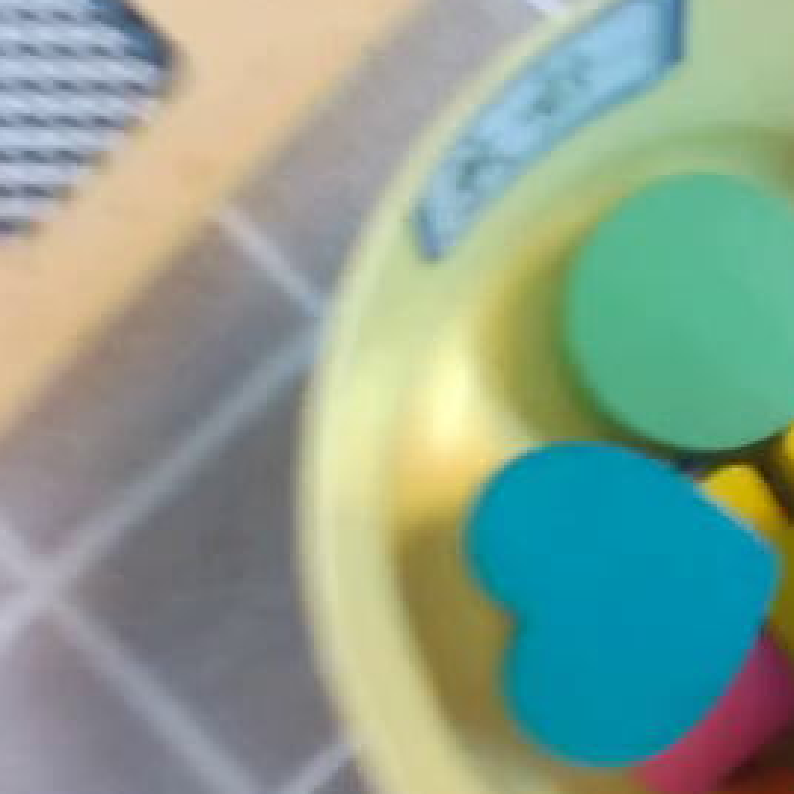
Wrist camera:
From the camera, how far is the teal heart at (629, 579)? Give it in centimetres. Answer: ~19.2 cm.
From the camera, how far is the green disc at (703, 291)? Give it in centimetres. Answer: ~20.3 cm.
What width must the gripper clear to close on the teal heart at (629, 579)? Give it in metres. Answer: ~0.033 m.
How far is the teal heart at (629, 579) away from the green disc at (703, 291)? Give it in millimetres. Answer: ~34 mm.
